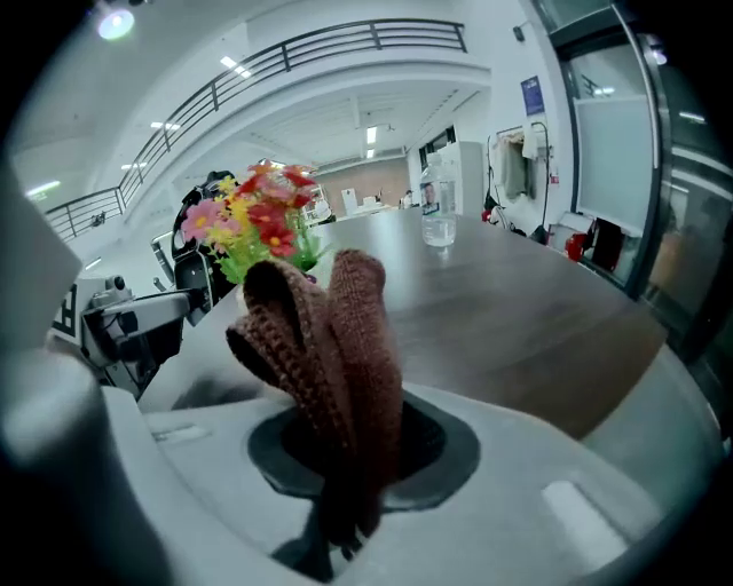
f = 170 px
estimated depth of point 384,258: 37.3cm
